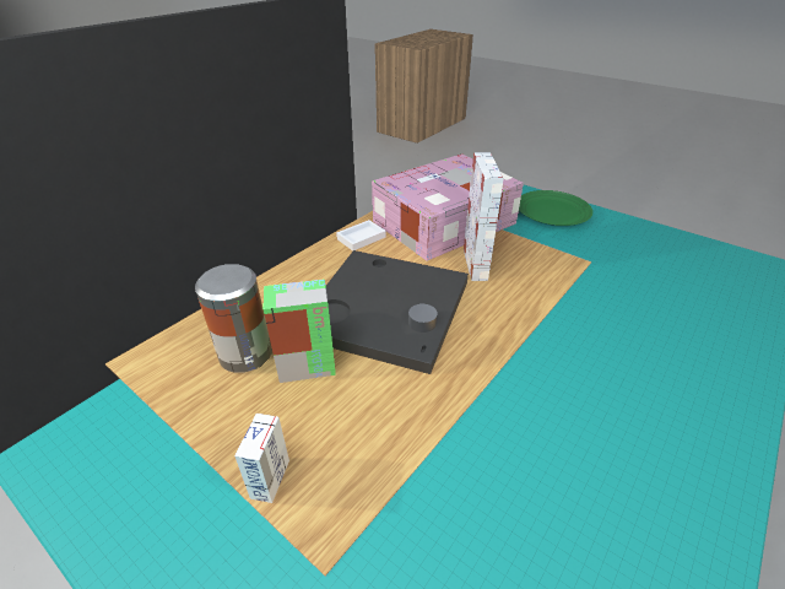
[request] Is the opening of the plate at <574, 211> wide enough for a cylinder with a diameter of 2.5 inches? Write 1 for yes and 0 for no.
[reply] 1
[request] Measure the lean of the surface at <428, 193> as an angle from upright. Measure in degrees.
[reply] 90°
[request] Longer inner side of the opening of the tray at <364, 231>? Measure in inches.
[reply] 2.4 inches
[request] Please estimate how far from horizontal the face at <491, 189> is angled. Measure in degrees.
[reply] 90°
